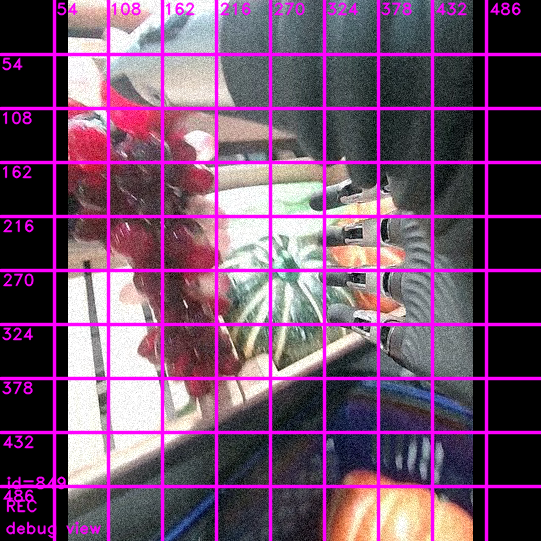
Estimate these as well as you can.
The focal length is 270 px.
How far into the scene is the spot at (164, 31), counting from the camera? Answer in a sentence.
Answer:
As far as I can tell, the spot at (164, 31) is 5.9 cm from the camera.
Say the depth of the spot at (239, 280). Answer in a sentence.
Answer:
The spot at (239, 280) is at a depth of 35.1 cm.
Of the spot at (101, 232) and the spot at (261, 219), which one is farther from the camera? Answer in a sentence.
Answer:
In terms of distance to the camera, between the spot at (261, 219) and the spot at (101, 232) the larger belongs to the spot at (261, 219).
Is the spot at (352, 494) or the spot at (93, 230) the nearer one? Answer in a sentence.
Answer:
Measured from the camera, the closer of the spot at (352, 494) and the spot at (93, 230) is the spot at (93, 230).
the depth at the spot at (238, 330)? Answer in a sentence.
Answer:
In this image, the depth of the spot at (238, 330) is roughly 31.8 cm.
